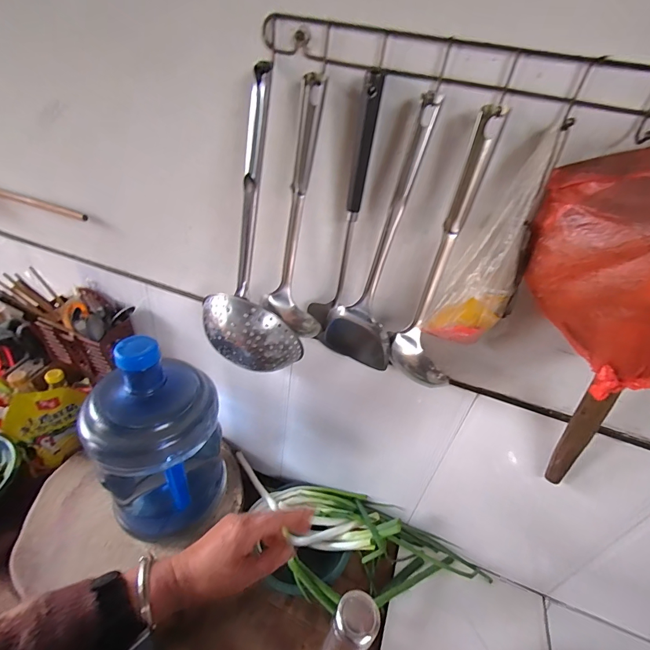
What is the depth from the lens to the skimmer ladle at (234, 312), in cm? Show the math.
Edges: (253, 66), (287, 367)
Real size across the line of sight: about 39.8 cm
Size in pixels = sqrt((287 - 253)^2 + (367 - 66)^2) = 303 px
Focal length: about 360 px
Depth = focal length * real size / size in pixels = 360 * 39.8 / 303 = 47.3 cm
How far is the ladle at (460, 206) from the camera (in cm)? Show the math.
Edges: (482, 108), (419, 382)
Real size across the line of sight: about 33.6 cm
Size in pixels = sqrt((482 - 419)^2 + (382 - 108)^2) = 281 px
Depth = focal length * real size / size in pixels = 360 * 33.6 / 281 = 43.0 cm
